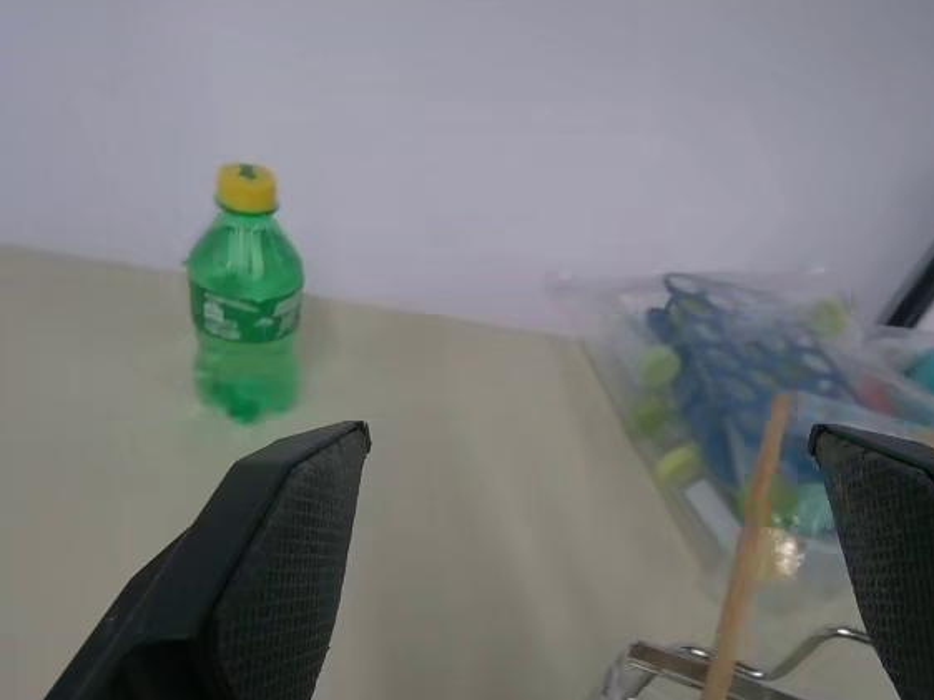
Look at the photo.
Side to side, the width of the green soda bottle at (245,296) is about 6.1cm.
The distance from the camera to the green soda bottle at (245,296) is 36.8cm.
